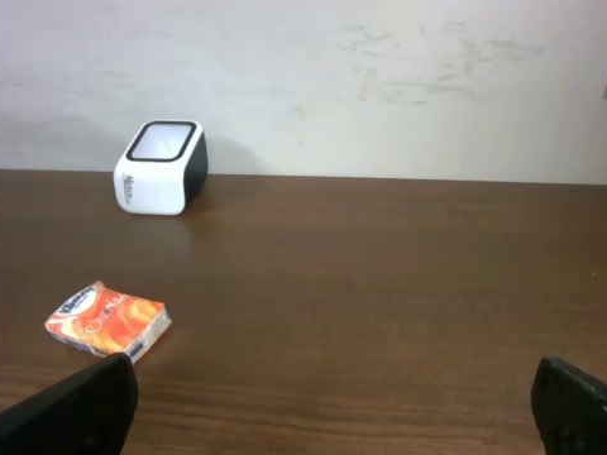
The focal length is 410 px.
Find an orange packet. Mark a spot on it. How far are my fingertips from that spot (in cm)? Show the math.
Where the fingertips would meet: pixel (331, 376), depth ≈ 9.5 cm
Orange packet: pixel (106, 321), depth ≈ 31.0 cm
Ahead = object depth - fingertip depth = 31.0 - 9.5 = 21.5 cm
Right of the fingertips ≈ -17.1 cm
Down from the fingertips ≈ 3.8 cm
Total distance = sqrt(ahead^2 + right^2 + down^2) = sqrt(21.5^2 + (-17.1)^2 + 3.8^2) = 27.7 cm
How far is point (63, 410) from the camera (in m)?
0.070
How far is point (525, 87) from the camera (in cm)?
55.5
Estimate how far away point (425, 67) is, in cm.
54.9
